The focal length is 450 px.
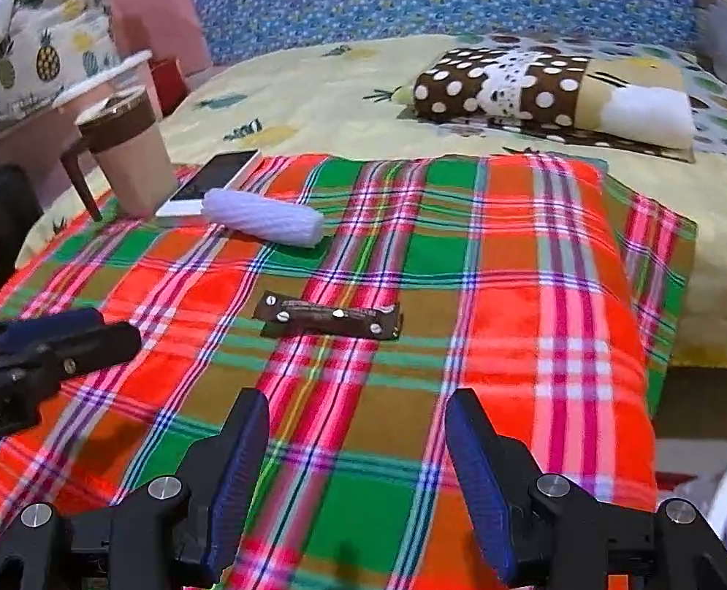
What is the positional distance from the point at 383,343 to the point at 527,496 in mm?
194

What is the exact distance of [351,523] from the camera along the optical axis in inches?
7.37

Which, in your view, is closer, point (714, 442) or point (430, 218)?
point (430, 218)

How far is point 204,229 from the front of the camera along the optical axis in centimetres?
40.6

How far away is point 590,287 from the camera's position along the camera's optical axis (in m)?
0.265

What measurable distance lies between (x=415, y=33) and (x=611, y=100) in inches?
33.40

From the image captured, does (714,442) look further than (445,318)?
Yes

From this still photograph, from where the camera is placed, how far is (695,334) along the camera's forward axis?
0.458 m

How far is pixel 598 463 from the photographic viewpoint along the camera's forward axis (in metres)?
0.183

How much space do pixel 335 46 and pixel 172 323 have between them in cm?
122.1

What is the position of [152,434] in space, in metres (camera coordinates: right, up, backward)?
(-0.126, -0.084, -0.239)

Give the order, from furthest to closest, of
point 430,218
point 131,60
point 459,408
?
1. point 131,60
2. point 430,218
3. point 459,408

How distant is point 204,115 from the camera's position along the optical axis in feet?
3.208

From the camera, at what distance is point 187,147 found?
83.4 cm

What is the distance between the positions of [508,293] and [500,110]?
49.4cm

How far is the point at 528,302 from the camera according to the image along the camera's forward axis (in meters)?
0.263

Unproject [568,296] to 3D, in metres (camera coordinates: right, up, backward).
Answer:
(0.128, -0.001, -0.260)

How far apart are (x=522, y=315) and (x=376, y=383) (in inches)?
3.75

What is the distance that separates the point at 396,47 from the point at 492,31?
30.1cm

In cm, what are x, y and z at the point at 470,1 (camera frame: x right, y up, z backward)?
(32.1, 85.7, -109.0)

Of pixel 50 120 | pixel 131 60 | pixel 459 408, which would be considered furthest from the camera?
pixel 131 60

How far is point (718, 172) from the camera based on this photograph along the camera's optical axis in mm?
504

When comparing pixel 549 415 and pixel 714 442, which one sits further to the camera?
pixel 714 442
